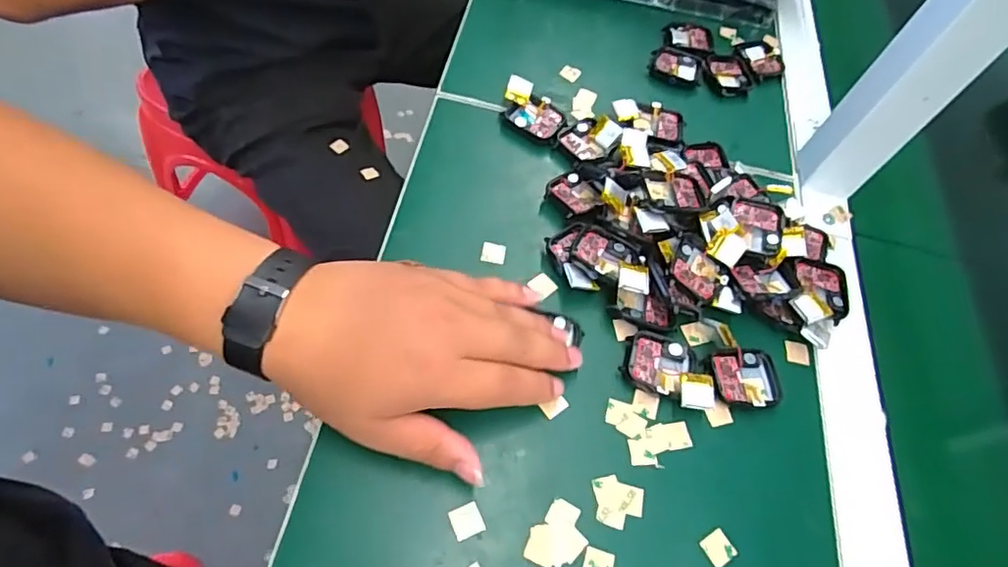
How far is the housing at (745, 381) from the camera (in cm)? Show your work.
Edge pixels: (713, 377), (777, 377)
Actual size ≈ 4.0 cm
Size in the image = 777 - 713 = 64 px
Focal length ≈ 580 px
Distance = focal length × actual size / size in the image = 580 × 4.0 / 64 = 36.2 cm
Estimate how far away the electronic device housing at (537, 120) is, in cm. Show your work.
Edge pixels: (501, 112), (553, 141)
Actual size ≈ 4.7 cm
Size in the image = √((553 - 501)² + (141 - 112)²) = 60 px
Distance = focal length × actual size / size in the image = 580 × 4.7 / 60 = 45.4 cm
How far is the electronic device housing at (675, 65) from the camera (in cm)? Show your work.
Edge pixels: (649, 60), (700, 75)
Actual size ≈ 4.8 cm
Size in the image = √((700 - 649)² + (75 - 60)²) = 53 px
Distance = focal length × actual size / size in the image = 580 × 4.8 / 53 = 52.5 cm
